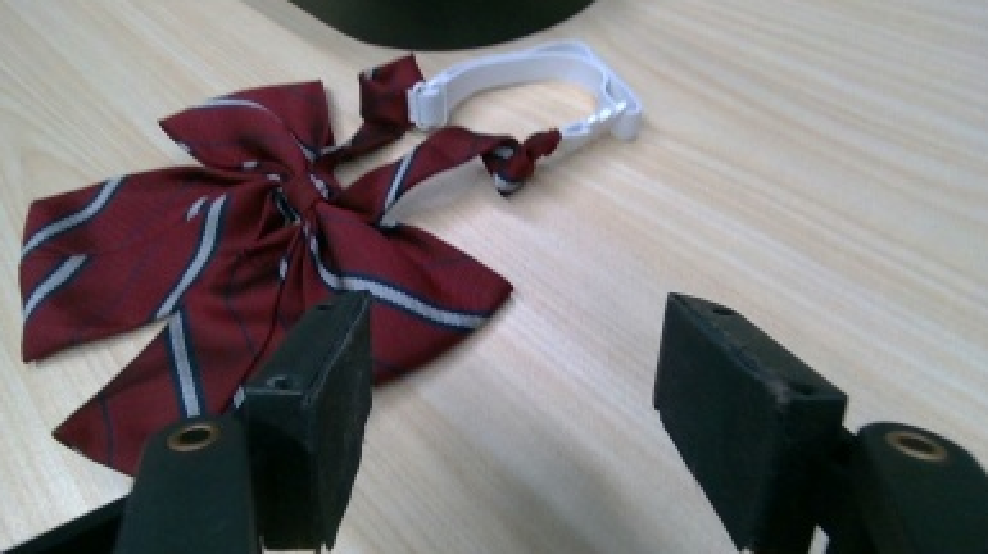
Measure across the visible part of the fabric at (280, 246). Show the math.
Actual size ≈ 17.1 cm
Opposite edges: (23, 340), (556, 147)
Size in pixels = √((556 − 23)² + (340 − 147)²) = 567 px
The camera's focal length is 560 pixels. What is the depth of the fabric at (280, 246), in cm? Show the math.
Distance from the camera = focal length × actual size / size in pixels = 560 × 17.1 / 567 = 16.9 cm
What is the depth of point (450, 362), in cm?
15.0
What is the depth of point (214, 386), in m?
0.152
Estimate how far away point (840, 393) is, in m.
0.067
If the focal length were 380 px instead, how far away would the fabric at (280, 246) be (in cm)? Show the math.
Distance from the camera = focal length × actual size / size in pixels = 380 × 17.1 / 567 = 11.5 cm
